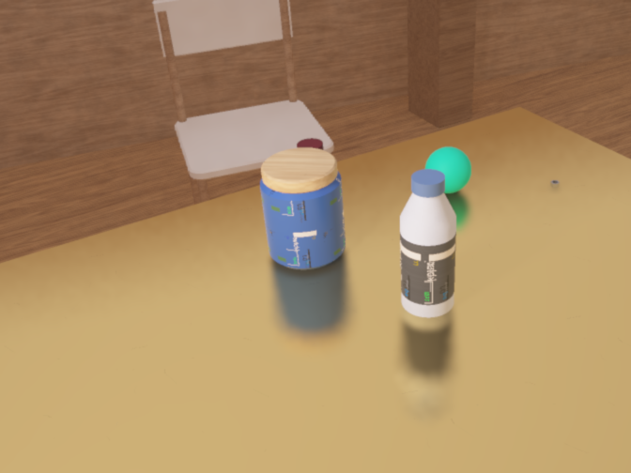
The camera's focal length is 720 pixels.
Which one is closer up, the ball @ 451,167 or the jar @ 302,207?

The jar is nearer the lens.

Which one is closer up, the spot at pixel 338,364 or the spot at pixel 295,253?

The spot at pixel 338,364 is nearer the lens.

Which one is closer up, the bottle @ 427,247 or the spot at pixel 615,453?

The spot at pixel 615,453 is nearer the lens.

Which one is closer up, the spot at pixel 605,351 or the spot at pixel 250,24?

The spot at pixel 605,351 is nearer the lens.

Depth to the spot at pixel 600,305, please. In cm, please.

Somewhere near 68.9 centimetres.

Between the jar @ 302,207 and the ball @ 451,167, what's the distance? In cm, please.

My estimate is 22.1 centimetres.

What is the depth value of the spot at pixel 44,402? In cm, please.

Depth: 64.2 centimetres.

